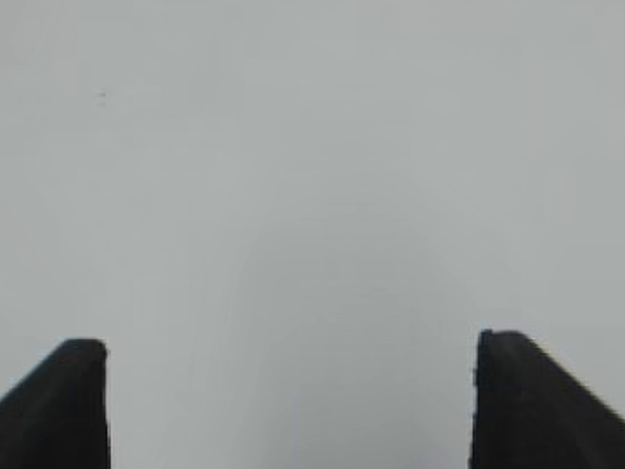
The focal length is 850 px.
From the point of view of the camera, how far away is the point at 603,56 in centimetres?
49.8

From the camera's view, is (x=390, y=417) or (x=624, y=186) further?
(x=624, y=186)

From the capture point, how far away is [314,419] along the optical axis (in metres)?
0.363

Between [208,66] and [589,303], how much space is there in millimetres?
243

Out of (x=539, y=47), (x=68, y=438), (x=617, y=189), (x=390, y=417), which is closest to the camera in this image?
(x=68, y=438)

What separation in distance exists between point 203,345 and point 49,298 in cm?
7.6

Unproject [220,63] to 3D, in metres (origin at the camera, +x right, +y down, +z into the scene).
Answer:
(-0.053, -0.098, 0.485)

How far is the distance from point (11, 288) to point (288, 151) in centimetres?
15.4

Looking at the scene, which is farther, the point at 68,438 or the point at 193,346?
the point at 193,346

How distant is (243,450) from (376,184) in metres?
0.156

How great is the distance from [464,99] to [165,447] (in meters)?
0.251

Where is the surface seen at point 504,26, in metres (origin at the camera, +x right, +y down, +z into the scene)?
(0.115, -0.125, 0.511)

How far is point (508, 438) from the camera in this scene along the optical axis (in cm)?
10.5

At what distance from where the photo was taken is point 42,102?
463mm

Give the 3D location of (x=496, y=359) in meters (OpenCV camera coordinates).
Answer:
(0.023, 0.016, 0.109)

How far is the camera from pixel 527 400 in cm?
9.8

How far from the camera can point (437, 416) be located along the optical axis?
36.5 cm

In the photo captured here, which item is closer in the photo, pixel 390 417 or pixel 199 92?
pixel 390 417

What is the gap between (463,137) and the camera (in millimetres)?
459

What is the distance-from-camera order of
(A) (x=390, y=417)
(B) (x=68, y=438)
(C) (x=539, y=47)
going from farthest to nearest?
(C) (x=539, y=47) > (A) (x=390, y=417) > (B) (x=68, y=438)

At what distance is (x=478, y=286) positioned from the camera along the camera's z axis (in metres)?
0.404

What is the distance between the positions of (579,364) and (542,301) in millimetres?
34

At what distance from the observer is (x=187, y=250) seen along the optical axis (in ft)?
1.346
